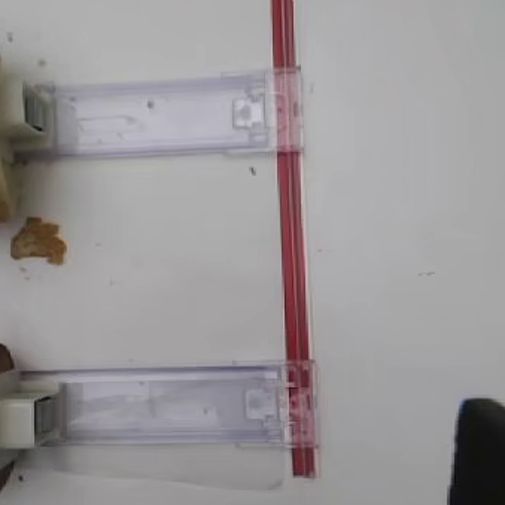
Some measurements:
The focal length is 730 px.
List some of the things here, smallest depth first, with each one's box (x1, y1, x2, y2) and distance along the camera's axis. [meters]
- clear plastic container: [30, 363, 316, 445], 0.332 m
- clear plastic container: [25, 69, 302, 158], 0.340 m
- brown crumb: [10, 217, 67, 265], 0.342 m

